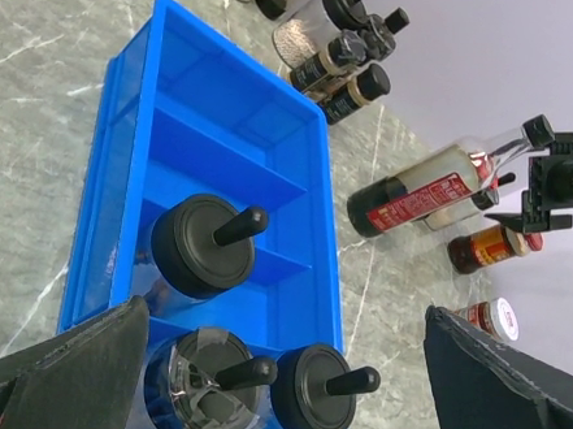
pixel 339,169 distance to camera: 68.6 centimetres
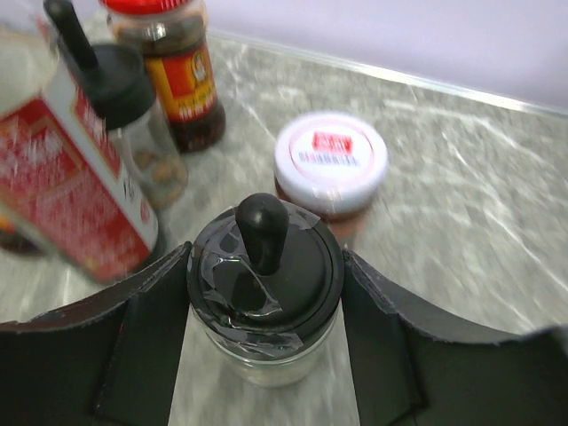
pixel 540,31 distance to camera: 34.0 centimetres
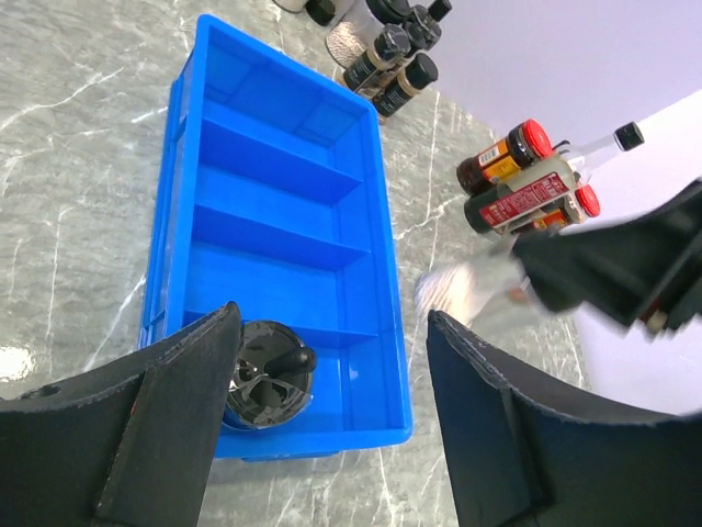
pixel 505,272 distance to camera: 28.6 centimetres
